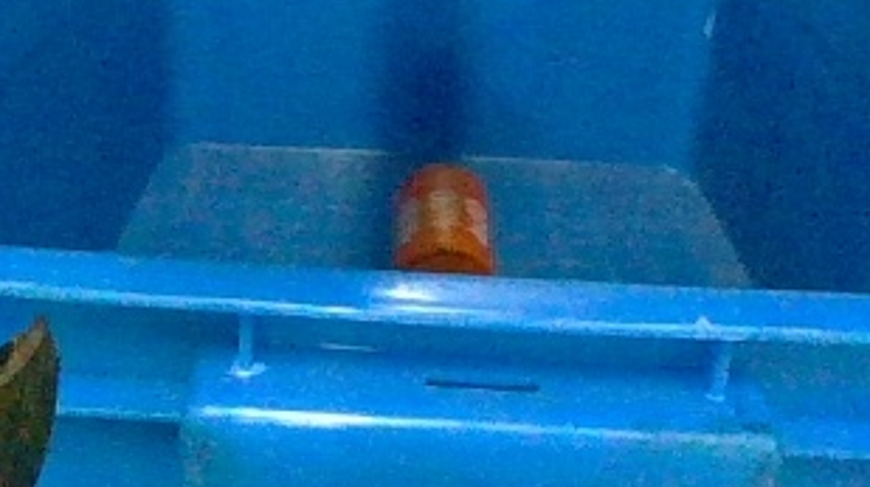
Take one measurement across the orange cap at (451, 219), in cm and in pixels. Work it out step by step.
Real size ≈ 4.0 cm
Edges: (395, 219), (491, 219)
Apparent size = 491 − 395 = 96 px
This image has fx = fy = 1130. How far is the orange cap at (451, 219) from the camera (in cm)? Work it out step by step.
Distance = focal length × real size / apparent size = 1130 × 4.0 / 96 = 47.1 cm
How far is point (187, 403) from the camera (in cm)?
19.6
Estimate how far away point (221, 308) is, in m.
0.187
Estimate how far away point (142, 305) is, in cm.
18.9
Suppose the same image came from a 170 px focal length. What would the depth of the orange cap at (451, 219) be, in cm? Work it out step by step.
Distance = focal length × real size / apparent size = 170 × 4.0 / 96 = 7.1 cm
